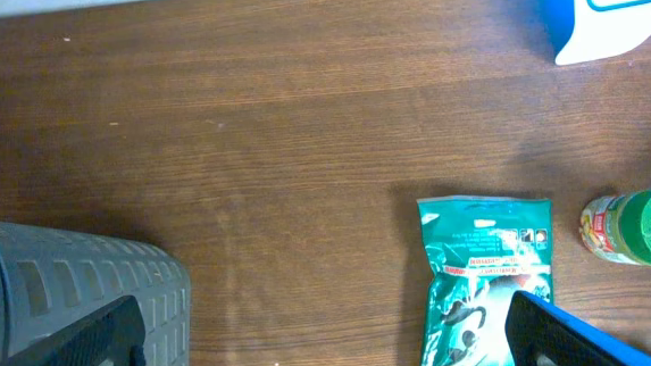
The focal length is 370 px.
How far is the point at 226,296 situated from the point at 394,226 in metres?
0.193

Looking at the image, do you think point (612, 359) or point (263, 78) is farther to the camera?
point (263, 78)

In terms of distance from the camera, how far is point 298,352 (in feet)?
1.243

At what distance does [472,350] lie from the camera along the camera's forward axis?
13.50 inches

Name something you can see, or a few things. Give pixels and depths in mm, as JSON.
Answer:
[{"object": "grey basket", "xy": [66, 309], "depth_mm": 186}]

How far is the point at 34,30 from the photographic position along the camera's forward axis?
17.62 inches

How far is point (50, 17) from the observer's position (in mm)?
449

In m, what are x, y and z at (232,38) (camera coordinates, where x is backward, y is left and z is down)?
(-0.431, 0.109, -0.169)

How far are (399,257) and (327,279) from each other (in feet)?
0.257

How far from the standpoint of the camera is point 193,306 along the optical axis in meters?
0.391

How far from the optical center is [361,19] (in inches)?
16.73

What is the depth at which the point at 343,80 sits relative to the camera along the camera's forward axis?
41.6 cm

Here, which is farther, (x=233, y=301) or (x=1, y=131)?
(x=1, y=131)

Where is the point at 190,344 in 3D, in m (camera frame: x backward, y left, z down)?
(-0.385, 0.142, 0.170)

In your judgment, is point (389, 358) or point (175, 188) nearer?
point (389, 358)

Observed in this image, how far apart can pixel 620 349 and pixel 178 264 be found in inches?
15.31

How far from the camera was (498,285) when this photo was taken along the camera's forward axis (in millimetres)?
344

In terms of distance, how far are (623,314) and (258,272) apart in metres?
0.374
